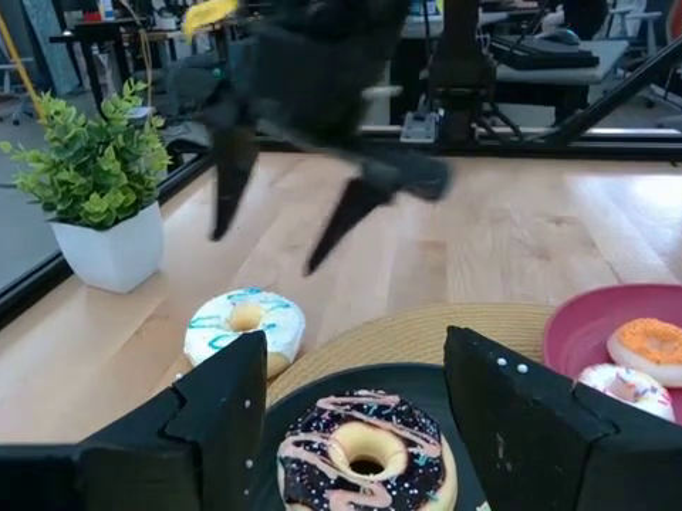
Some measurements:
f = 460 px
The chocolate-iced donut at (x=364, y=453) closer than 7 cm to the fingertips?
Nope.
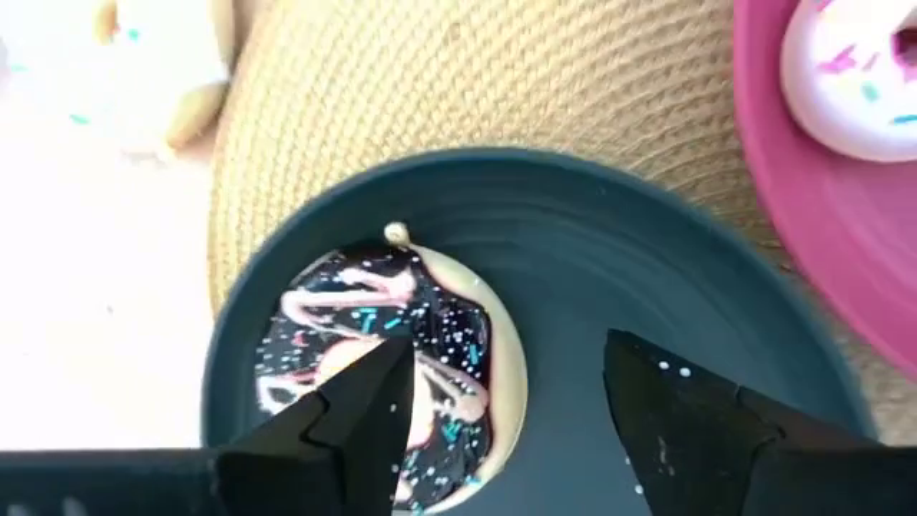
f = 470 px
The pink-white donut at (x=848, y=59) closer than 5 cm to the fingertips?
Nope.
